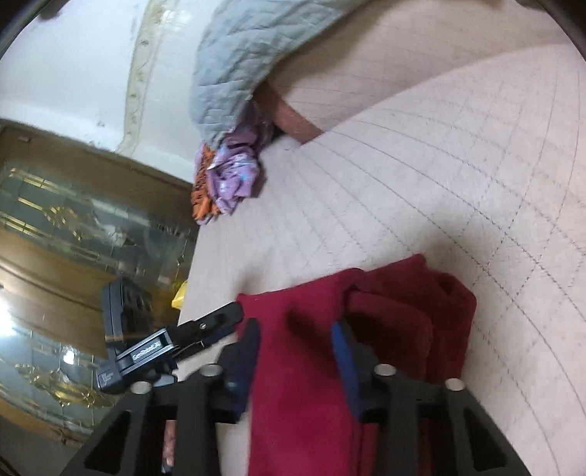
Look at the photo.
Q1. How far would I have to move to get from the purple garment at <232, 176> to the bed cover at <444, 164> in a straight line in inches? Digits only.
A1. 17.3

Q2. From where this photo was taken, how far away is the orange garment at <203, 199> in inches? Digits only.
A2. 25.1

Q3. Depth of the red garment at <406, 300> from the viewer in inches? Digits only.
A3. 6.0

